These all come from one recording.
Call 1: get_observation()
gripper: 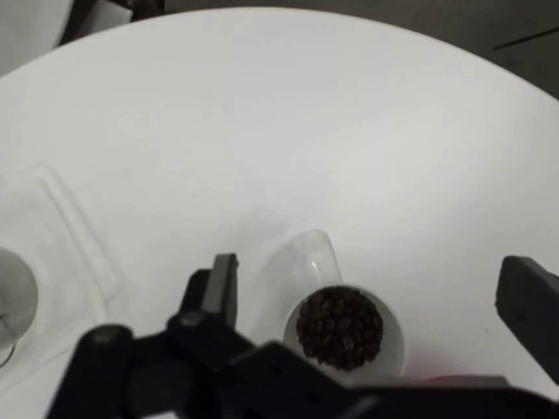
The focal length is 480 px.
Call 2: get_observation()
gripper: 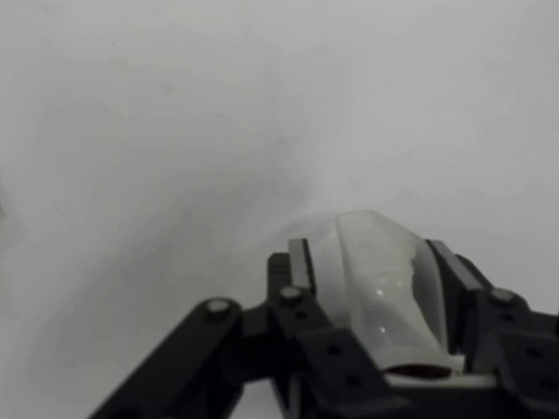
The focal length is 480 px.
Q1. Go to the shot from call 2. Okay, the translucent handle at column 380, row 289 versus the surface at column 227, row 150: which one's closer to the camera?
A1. The translucent handle at column 380, row 289.

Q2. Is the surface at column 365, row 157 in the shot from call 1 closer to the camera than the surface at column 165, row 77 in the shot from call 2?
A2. No.

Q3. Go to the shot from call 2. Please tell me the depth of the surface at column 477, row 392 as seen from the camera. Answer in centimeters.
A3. 9.6 centimeters.

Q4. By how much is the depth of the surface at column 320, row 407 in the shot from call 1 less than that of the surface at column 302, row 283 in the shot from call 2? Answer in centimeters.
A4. 5.8 centimeters.

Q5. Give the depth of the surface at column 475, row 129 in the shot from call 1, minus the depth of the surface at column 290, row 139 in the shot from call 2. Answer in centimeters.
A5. 18.0 centimeters.

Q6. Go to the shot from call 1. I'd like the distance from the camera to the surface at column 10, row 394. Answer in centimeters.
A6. 41.2 centimeters.

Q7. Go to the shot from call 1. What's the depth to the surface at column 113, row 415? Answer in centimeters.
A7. 8.4 centimeters.

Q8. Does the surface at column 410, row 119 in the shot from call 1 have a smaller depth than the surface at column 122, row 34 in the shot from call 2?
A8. No.

